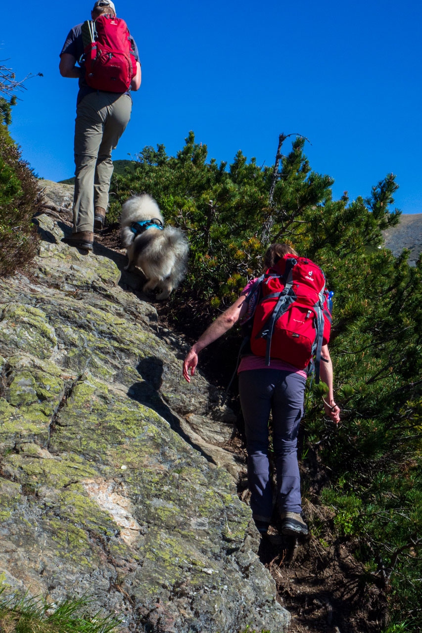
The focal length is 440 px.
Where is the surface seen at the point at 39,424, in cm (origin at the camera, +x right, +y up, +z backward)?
(-123, -78, -314)

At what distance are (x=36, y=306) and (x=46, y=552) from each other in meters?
2.43

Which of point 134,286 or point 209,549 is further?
point 134,286

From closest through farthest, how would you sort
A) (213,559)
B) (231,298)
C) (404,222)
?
1. (213,559)
2. (231,298)
3. (404,222)

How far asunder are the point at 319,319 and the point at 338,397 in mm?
1327

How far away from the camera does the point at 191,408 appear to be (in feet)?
15.0

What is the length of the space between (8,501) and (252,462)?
1.79 meters

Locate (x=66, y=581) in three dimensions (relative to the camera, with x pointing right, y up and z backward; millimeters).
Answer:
(-773, -1418, -2340)

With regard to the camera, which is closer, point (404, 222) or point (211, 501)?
point (211, 501)

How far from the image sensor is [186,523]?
3.00m

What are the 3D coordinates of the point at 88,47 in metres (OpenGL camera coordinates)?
(-1.40, 3.08, -5.00)

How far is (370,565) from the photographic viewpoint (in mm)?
3422

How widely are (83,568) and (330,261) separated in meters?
3.96

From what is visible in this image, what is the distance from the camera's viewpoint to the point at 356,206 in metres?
5.12

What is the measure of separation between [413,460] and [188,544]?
109 inches

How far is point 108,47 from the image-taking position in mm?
5027

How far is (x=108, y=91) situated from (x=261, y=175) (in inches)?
120

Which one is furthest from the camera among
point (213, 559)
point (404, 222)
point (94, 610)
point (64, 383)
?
point (404, 222)

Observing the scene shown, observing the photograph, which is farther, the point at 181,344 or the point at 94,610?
the point at 181,344

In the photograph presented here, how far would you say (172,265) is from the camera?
566cm

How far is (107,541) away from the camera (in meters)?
2.64

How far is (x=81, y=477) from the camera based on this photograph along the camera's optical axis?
9.66 feet

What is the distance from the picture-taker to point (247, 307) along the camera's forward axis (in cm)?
379
